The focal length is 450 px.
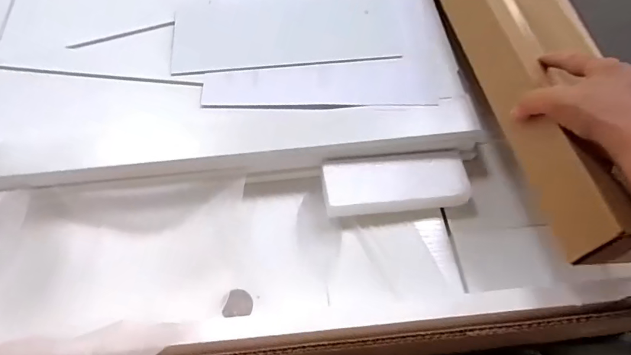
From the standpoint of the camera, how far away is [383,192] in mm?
520

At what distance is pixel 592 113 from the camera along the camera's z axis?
1.297ft

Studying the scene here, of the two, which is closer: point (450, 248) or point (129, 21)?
point (450, 248)

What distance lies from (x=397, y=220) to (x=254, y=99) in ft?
0.741

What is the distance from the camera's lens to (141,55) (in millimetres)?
569

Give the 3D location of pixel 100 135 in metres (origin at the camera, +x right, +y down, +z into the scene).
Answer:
(-0.261, -0.050, 0.532)

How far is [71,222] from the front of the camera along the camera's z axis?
0.521 metres

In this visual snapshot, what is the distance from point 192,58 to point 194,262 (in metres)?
0.264

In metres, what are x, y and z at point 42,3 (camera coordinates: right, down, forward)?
(-0.393, -0.251, 0.619)

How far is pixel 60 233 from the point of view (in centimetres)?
51.7

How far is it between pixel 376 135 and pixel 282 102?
121 millimetres

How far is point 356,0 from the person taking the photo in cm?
63.5

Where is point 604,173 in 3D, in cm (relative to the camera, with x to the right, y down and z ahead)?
(24.7, -0.4, 40.4)

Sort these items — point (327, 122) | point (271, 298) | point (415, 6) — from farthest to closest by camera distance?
1. point (415, 6)
2. point (327, 122)
3. point (271, 298)

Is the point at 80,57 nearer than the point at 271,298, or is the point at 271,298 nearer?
the point at 271,298

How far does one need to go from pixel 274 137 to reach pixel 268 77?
0.084 meters

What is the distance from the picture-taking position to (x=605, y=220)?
1.240ft

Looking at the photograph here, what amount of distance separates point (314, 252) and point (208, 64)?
27.4 cm

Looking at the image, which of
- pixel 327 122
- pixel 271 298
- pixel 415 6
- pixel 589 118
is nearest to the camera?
pixel 589 118

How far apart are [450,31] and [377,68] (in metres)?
0.113

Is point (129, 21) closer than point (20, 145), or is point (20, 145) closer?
point (20, 145)

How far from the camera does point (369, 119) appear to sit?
55.0cm

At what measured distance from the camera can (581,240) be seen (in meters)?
0.397
